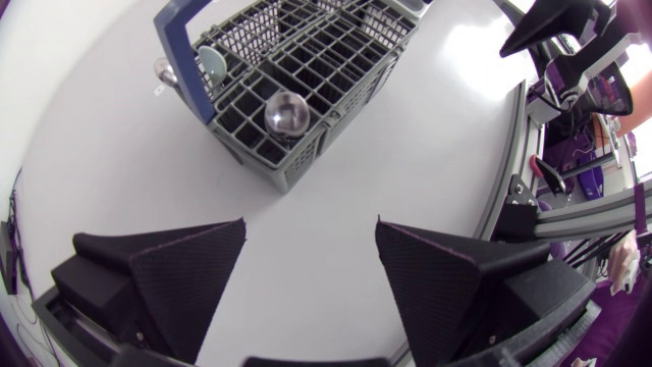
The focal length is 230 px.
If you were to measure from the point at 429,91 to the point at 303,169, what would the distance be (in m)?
0.241

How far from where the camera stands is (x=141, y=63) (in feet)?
0.984

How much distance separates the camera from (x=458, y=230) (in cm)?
26.6

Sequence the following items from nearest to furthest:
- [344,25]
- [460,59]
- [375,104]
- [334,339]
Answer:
[344,25]
[334,339]
[375,104]
[460,59]

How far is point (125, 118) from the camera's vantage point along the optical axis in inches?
10.68

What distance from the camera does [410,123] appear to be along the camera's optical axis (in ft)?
0.987

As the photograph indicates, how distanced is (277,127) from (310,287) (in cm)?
19.0

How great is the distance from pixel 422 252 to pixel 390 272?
0.031 m

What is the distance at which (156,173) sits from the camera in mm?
255

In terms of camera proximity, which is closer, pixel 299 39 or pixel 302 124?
pixel 302 124

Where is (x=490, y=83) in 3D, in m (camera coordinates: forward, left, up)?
(0.347, -0.352, 0.168)

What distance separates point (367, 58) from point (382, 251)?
156 mm

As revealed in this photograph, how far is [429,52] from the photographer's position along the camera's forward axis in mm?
346

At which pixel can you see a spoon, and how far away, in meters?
(286,113), 0.137 meters

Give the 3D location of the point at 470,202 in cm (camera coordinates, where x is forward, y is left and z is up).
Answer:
(27.8, -22.2, -5.2)

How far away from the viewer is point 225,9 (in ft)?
1.120

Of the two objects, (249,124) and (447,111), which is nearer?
(249,124)

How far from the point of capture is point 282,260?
0.243 metres
